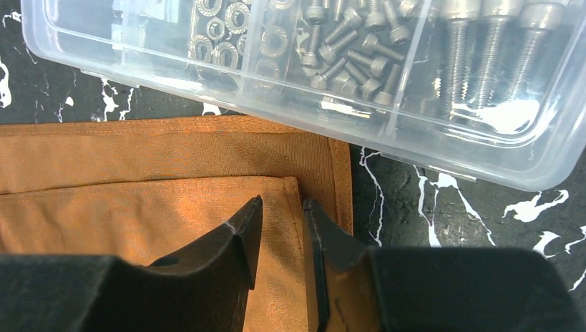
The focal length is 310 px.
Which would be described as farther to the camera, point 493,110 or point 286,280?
point 286,280

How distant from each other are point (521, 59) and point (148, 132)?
0.176m

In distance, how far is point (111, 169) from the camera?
0.188 meters

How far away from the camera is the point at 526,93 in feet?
0.364

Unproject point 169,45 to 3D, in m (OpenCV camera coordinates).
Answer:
(-0.060, -0.058, 0.150)

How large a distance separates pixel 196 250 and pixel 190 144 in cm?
9.6

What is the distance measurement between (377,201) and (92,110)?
170mm

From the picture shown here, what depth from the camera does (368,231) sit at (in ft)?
0.488

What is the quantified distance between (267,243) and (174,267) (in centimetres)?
10.4

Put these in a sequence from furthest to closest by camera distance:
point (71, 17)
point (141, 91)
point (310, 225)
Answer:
point (141, 91) → point (71, 17) → point (310, 225)

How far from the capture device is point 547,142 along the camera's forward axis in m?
0.093

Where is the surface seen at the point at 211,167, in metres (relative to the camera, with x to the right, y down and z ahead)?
(-0.044, 0.001, 0.167)

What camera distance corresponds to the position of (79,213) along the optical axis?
20.6 cm

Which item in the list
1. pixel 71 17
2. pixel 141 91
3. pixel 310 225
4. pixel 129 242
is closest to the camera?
pixel 310 225

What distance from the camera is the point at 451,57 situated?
0.116 m

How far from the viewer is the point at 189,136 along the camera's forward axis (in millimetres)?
166

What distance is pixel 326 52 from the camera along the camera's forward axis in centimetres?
13.0

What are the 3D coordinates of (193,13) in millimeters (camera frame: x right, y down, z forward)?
(-46, -71, 143)

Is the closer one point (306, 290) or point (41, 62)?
point (306, 290)

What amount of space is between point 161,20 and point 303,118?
0.304 feet

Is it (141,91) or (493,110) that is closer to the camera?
(493,110)

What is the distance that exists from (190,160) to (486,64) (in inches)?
5.65

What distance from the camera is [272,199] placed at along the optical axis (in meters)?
0.159
